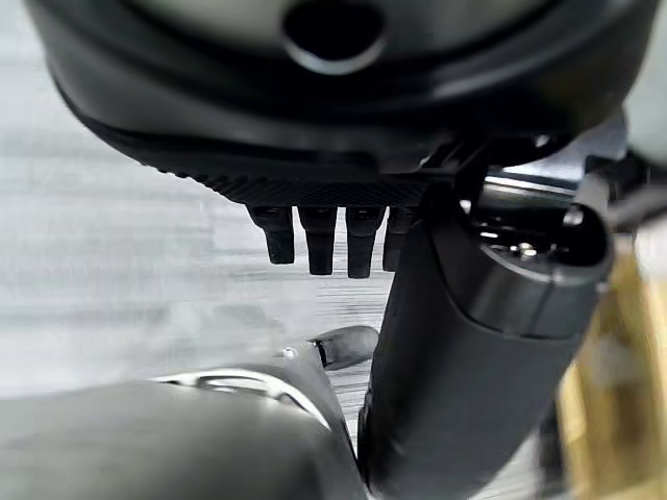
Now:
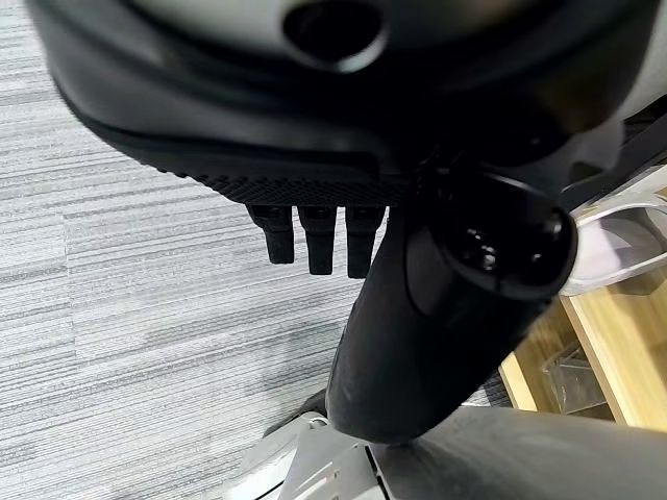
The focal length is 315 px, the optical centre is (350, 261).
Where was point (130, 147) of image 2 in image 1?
on the gripper
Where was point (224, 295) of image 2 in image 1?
hidden
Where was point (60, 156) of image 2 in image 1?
hidden
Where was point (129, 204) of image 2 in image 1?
hidden
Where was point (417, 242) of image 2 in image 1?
on the gripper
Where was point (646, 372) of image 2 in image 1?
out of view
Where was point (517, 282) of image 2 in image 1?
on the gripper
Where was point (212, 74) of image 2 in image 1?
on the gripper
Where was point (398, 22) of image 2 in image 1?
on the gripper
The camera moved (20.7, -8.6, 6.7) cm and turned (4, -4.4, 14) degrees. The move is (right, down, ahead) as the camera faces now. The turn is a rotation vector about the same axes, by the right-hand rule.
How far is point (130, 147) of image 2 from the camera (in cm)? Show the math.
Match in image 1: it moves with the camera, so can't triangulate
Depth ~ 5.7 cm
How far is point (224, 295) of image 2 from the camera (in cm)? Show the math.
Match in image 1: hidden, so can't triangulate
Depth ~ 55.0 cm
